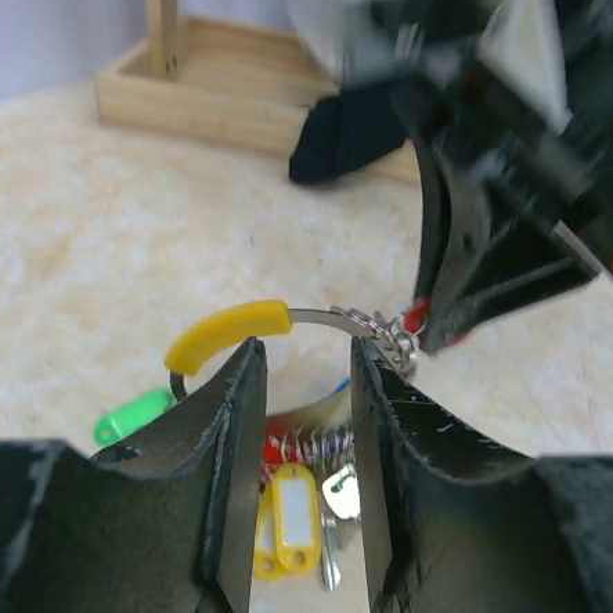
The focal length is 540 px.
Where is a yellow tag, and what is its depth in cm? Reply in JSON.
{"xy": [294, 491], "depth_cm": 27.5}
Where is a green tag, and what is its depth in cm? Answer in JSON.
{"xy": [110, 429], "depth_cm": 28.7}
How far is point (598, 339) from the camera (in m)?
0.397
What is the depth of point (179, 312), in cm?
36.6
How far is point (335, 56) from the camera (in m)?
0.123
